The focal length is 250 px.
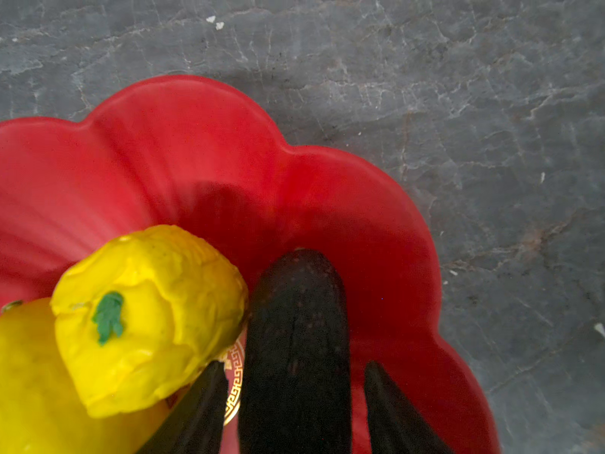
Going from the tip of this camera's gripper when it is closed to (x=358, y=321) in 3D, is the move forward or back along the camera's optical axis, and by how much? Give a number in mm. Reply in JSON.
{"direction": "forward", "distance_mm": 25}

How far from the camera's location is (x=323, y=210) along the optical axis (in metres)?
0.113

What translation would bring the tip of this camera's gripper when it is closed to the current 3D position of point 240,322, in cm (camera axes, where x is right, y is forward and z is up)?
(-2.5, 1.6, 1.1)

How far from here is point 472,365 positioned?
0.467 feet

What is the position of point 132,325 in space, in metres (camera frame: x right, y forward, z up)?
(-0.054, 0.081, -0.029)

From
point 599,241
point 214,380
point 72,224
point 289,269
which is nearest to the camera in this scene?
point 214,380

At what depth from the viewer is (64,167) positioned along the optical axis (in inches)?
4.50

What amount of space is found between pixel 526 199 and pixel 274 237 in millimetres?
152

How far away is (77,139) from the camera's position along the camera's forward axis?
0.356 ft

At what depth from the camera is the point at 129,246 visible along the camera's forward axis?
0.285 feet

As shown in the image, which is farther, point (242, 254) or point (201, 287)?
point (242, 254)

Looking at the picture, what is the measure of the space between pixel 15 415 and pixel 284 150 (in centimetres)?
13.0

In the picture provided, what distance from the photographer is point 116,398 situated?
8.3 centimetres

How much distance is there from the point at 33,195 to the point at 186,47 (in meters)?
0.117

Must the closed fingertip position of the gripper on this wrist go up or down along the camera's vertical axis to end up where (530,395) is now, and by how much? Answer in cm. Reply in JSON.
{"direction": "down", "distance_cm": 3.7}

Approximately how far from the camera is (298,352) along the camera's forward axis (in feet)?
0.270

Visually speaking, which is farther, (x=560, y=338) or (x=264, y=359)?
(x=560, y=338)

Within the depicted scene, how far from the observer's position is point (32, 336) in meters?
0.104

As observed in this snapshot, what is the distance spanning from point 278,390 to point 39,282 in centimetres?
13.7

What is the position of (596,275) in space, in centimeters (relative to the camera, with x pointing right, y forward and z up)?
(17.0, 14.9, -2.6)

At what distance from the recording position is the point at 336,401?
0.257 feet

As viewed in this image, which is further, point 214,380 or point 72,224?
point 72,224

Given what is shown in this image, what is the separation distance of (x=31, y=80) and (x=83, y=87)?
0.110 feet

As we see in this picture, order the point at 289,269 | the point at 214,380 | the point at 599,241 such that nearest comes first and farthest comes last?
the point at 214,380 < the point at 289,269 < the point at 599,241

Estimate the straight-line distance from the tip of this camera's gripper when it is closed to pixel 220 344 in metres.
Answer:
0.031

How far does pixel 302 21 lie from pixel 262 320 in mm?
174

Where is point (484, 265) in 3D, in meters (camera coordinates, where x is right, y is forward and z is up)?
(0.106, 0.149, -0.021)
